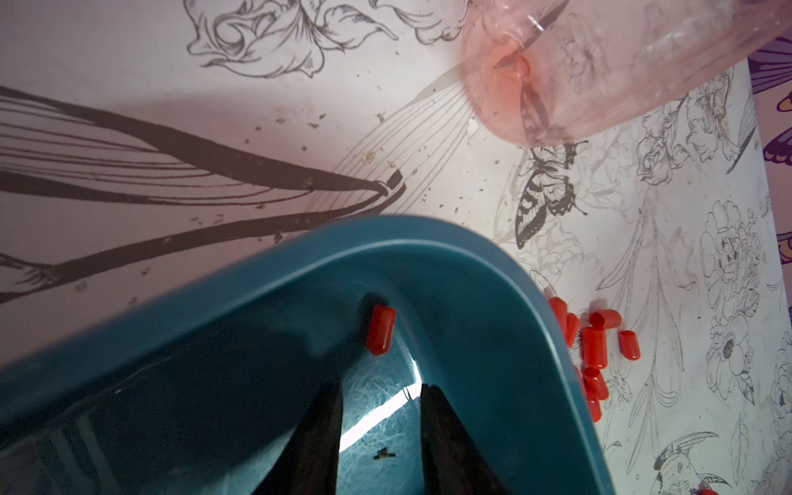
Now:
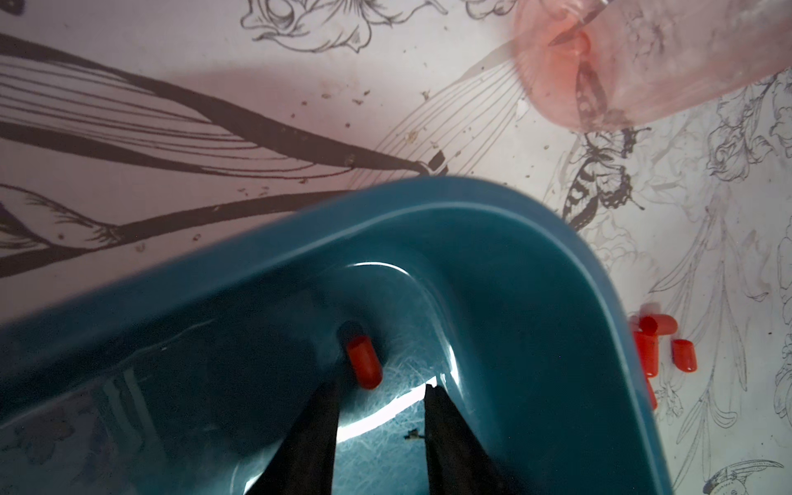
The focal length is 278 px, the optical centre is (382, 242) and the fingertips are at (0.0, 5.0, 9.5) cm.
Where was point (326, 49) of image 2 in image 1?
[279, 75]
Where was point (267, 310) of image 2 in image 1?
[231, 339]
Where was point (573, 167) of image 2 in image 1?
[522, 179]
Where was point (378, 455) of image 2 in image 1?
[348, 479]
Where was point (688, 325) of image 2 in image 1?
[631, 317]
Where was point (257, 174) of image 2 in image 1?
[210, 201]
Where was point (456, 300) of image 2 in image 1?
[418, 316]
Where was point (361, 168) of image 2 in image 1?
[319, 190]
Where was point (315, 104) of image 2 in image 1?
[269, 129]
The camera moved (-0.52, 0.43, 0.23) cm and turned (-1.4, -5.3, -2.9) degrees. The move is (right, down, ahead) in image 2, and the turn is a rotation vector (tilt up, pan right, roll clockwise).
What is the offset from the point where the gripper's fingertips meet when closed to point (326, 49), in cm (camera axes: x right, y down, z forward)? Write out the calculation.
Match in image 1: (279, 75)
Lens distortion: small, but non-square pixels can throw off triangulation
Depth by eye: about 10.6 cm
Right of the camera: about -2.1 cm
Down from the camera: about -6.9 cm
Offset = (right, down, depth) - fingertips = (-2.1, -6.9, 10.6) - (0.0, 5.0, 9.5) = (-2.1, -11.9, 1.1) cm
Between the fingers? no
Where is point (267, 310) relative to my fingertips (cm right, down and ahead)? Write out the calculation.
Match in image 1: (231, 339)
Lens distortion: small
Corrected for the turn = (231, 339) rotated by (1.4, 5.3, 2.9) degrees = (260, 321)
Shift in y = 321 - 310 = 11 px
Pixels from centre = 321 - 242 = 79 px
Depth = (focal length * move down - pixels from centre * move ahead) / shift = (278 * 0.43 - 79 * 0.23) / 11 = (119.54 - 18.17) / 11 = 101.37 / 11 = 9.2 cm
Right of the camera: about -3.8 cm
Down from the camera: about 2.1 cm
Offset = (right, down, depth) - fingertips = (-3.8, 2.1, 9.2) - (0.0, 5.0, 9.5) = (-3.8, -2.9, -0.3) cm
Between the fingers? no
